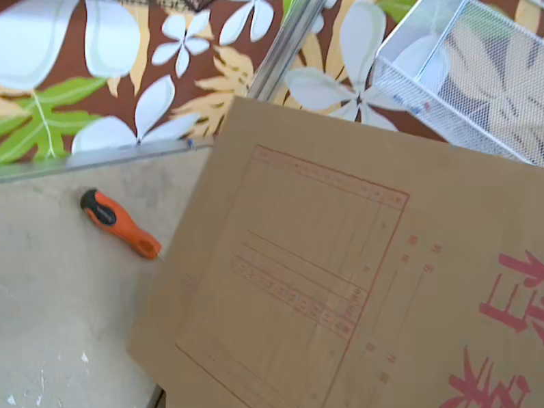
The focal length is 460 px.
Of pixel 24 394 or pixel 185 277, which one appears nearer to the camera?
pixel 185 277

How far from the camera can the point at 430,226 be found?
0.896ft

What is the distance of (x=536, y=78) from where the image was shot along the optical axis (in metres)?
0.581

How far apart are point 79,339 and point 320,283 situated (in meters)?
0.269

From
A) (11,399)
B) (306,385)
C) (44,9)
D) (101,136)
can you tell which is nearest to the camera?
(306,385)

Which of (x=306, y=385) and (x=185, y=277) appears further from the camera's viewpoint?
(x=185, y=277)

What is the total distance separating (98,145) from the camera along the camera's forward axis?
2.134ft

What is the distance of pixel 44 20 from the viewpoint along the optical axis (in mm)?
466

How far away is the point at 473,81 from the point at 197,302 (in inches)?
18.86

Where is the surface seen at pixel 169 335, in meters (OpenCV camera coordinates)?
(-0.079, 0.094, 0.341)

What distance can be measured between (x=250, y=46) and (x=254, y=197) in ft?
1.536

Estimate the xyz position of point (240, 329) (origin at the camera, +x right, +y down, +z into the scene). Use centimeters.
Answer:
(-2.3, 8.1, 31.3)

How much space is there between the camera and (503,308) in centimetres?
24.6

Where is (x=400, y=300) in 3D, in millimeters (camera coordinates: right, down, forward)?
(73, 52, 269)

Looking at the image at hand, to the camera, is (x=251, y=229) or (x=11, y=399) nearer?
(x=251, y=229)

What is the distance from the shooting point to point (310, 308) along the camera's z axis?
29.3cm

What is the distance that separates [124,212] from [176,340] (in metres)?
0.240

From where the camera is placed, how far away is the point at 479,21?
60.8 centimetres

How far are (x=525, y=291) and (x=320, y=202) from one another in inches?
4.94

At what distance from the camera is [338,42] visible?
2.440 feet

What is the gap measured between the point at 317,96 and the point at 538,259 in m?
0.578

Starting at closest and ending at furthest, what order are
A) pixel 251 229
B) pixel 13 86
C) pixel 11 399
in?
pixel 251 229 < pixel 11 399 < pixel 13 86

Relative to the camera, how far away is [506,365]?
0.781ft
